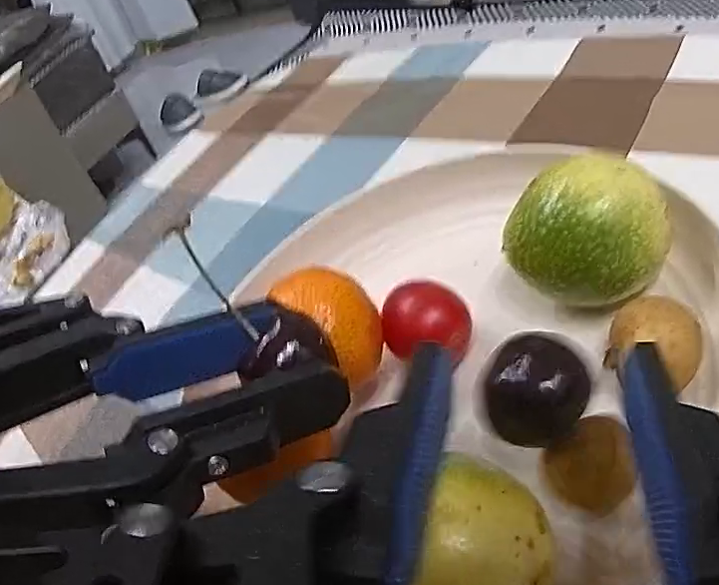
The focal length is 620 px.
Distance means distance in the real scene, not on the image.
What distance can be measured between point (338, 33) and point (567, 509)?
2.576m

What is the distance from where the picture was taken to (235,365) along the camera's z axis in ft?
0.467

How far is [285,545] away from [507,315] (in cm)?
21.0

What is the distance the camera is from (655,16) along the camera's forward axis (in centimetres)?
155.8

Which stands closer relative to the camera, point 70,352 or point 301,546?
point 301,546

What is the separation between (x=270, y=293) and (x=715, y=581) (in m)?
0.203

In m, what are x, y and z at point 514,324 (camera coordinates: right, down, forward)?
(0.067, 0.015, 0.263)

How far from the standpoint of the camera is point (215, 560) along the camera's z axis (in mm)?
78

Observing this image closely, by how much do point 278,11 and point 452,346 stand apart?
3.250 meters

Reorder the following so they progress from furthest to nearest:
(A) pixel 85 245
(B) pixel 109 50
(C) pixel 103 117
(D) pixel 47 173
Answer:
(B) pixel 109 50 → (C) pixel 103 117 → (D) pixel 47 173 → (A) pixel 85 245

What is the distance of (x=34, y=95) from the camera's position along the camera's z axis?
1.516 m

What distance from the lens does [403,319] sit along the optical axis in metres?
0.245

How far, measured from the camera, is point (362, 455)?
9.6 cm

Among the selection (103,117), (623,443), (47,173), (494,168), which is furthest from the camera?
(103,117)

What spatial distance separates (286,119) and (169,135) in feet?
6.866

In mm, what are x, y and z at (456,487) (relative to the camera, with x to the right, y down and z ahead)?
(24, 53, 160)

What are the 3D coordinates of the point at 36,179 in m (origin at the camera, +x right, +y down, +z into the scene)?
(-0.923, -0.268, 1.519)

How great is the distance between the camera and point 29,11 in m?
1.864

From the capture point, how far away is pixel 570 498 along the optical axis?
18.3cm

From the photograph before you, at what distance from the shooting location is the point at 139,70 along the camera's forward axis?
150.25 inches

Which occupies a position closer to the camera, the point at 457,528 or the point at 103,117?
the point at 457,528

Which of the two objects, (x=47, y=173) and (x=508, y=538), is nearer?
(x=508, y=538)

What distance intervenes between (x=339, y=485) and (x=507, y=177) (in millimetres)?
244
